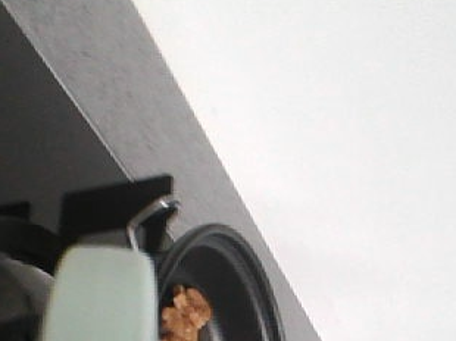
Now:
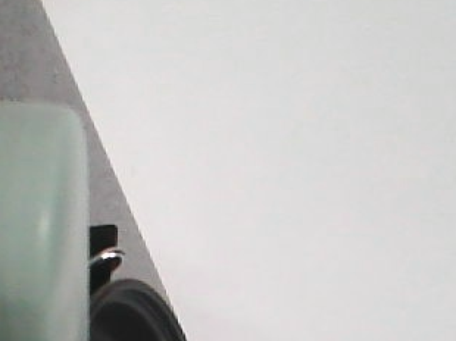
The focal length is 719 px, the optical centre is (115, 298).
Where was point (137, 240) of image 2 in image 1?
[223, 180]
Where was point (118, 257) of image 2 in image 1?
[174, 208]
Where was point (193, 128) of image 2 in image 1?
[270, 61]
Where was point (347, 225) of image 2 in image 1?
[446, 148]
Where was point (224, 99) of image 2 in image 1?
[299, 27]
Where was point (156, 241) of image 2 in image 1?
[244, 180]
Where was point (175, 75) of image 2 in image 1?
[246, 8]
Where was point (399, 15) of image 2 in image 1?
out of view
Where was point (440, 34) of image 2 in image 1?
out of view
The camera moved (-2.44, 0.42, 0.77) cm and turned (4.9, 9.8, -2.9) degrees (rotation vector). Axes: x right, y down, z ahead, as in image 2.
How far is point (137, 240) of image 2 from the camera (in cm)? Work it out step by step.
Match in image 1: (223, 180)
Lens distortion: small
With the camera's turn undone = (223, 180) rotated by (-4.9, -9.8, 2.9) degrees = (103, 246)
Parallax in x = 103 - 137 = -34 px
Pixels from centre = 103 - 115 = -12 px
Depth = (focal length * move right - pixels from centre * move ahead) / parallax = (719 * (-2.44) - (-12) * 0.77) / (-34) = (-1754.36 - (-9.24)) / (-34) = -1745.12 / (-34) = 51.3 cm
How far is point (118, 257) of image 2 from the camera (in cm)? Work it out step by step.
Match in image 1: (174, 208)
Lens distortion: small
With the camera's turn undone = (174, 208) rotated by (-4.9, -9.8, 2.9) degrees = (54, 270)
Parallax in x = 54 - 118 = -64 px
Pixels from centre = 54 - 115 = -61 px
Depth = (focal length * move right - pixels from centre * move ahead) / parallax = (719 * (-2.44) - (-61) * 0.77) / (-64) = (-1754.36 - (-46.97)) / (-64) = -1707.39 / (-64) = 26.7 cm
